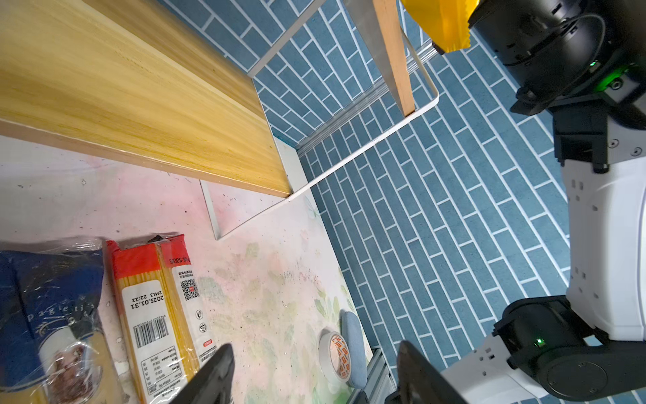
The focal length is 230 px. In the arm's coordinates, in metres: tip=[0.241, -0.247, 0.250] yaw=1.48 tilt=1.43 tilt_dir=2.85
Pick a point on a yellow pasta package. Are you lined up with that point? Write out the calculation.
Yellow pasta package: at (167, 330)
Going straight down, the gripper lands at: (195, 383)
Error right in the image: about 0.022 m (measured in the arm's xy plane; from this camera angle, the point appears left of the landing spot)
Error up in the image: about 0.068 m
Image right, in the arm's axes = (cos(yaw), sin(yaw)) = (cos(1.48), sin(1.48)) = (0.091, 0.996)
Image up, in the arm's axes = (-sin(yaw), cos(yaw)) = (-0.996, 0.091)
Move = error right * image right + error up * image up = 0.022 * (0.091, 0.996) + 0.068 * (-0.996, 0.091) = (-0.066, 0.028) m
Goal = tip + move = (0.241, -0.247) + (-0.066, 0.028) = (0.175, -0.219) m
Length of the move = sqrt((-0.066)^2 + 0.028^2) = 0.072 m
Lined up (within 0.02 m)? 0.072 >= 0.02, so no
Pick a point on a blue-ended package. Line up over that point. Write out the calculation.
Blue-ended package: at (57, 368)
Going straight down, the gripper lands at: (195, 383)
Error right in the image: about -0.042 m
Error up in the image: about 0.019 m
Image right, in the arm's axes = (cos(yaw), sin(yaw)) = (cos(1.48), sin(1.48)) = (0.091, 0.996)
Image up, in the arm's axes = (-sin(yaw), cos(yaw)) = (-0.996, 0.091)
Move = error right * image right + error up * image up = -0.042 * (0.091, 0.996) + 0.019 * (-0.996, 0.091) = (-0.023, -0.040) m
Goal = tip + move = (0.241, -0.247) + (-0.023, -0.040) = (0.218, -0.287) m
Length of the move = sqrt((-0.023)^2 + (-0.040)^2) = 0.046 m
Lined up before the move (within 0.02 m)? 0.046 >= 0.02, so no
